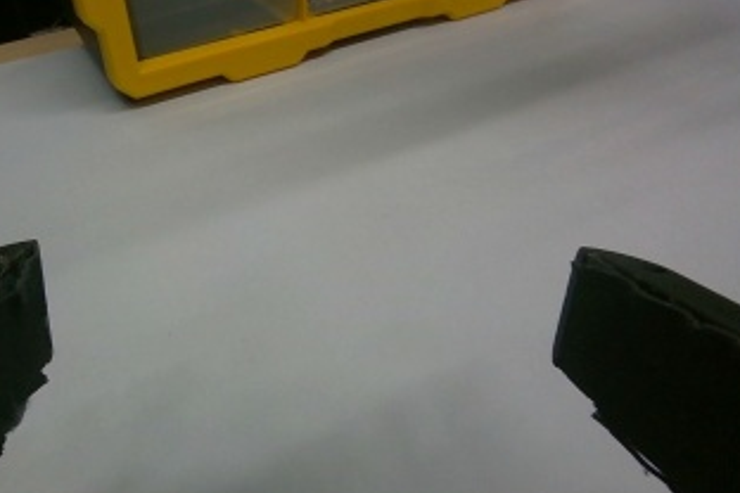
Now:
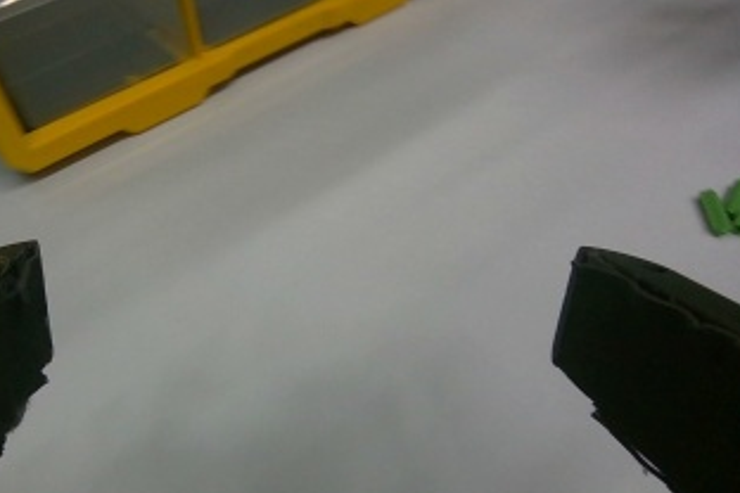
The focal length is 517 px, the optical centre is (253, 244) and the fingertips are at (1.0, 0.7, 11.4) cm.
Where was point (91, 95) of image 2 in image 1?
[200, 38]
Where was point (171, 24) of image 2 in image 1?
out of view
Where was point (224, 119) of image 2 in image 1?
[314, 83]
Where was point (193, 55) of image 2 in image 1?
[298, 17]
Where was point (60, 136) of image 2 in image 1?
[169, 67]
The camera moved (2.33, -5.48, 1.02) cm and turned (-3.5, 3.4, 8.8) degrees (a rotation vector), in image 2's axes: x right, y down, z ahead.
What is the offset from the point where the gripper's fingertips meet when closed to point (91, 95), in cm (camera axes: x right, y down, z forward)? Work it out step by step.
In image 1: (200, 38)
Lens distortion: small
Corrected for the turn = (200, 38) rotated by (3.5, -3.4, -8.8) degrees = (132, 12)
Disparity in y = 12 - 95 = -83 px
Pixels from centre = 12 - 244 = -232 px
Depth = (focal length * move down - pixels from centre * move ahead) / disparity = (517 * (-5.48) - (-232) * 1.02) / (-83) = (-2833.16 - (-236.64)) / (-83) = -2596.52 / (-83) = 31.3 cm
Right of the camera = (x - centre x) * depth / focal length = (91 - 253) * 31.3 / 517 = -9.8 cm
Down from the camera = (y - centre y) * depth / focal length = (95 - 244) * 31.3 / 517 = -9.0 cm
Offset = (right, down, depth) - fingertips = (-9.8, -9.0, 31.3) - (1.0, 0.7, 11.4) = (-10.8, -9.7, 19.9) cm
Between the fingers? no
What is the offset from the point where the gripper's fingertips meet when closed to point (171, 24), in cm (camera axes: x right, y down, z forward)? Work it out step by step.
In image 1: out of view, so can't triangulate
Estimated depth ≈ 31.4 cm
Right of the camera = (x - centre x) * depth / focal length = (171 - 253) * 31.4 / 517 = -5.0 cm
Down from the camera = (y - centre y) * depth / focal length = (24 - 244) * 31.4 / 517 = -13.4 cm
Offset = (right, down, depth) - fingertips = (-5.0, -13.4, 31.4) - (1.0, 0.7, 11.4) = (-6.0, -14.1, 20.0) cm
Between the fingers? no
